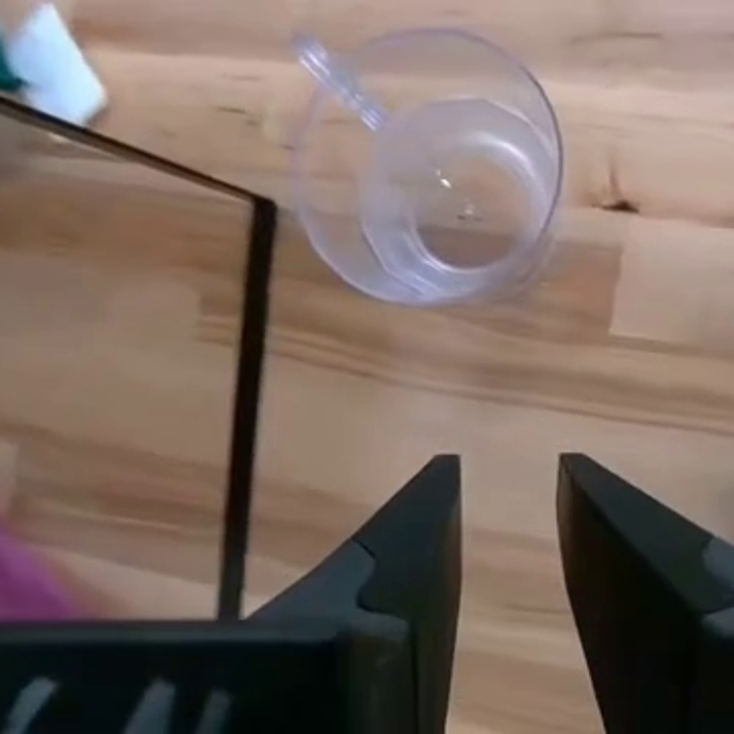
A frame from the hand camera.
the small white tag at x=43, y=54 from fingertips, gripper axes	0.188 meters to the left / 0.083 meters up / 0.216 meters forward.
